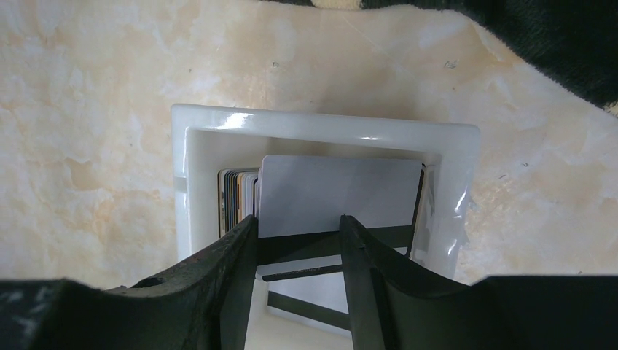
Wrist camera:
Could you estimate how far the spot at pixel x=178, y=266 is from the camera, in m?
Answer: ~0.087 m
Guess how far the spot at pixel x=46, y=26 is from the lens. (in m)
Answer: ~0.247 m
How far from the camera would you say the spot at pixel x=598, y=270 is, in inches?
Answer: ~6.5 in
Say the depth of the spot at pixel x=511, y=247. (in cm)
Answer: ~17.6 cm
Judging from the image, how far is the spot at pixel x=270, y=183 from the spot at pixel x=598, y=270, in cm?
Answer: ~17.9 cm
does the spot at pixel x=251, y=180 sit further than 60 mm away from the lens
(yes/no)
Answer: yes
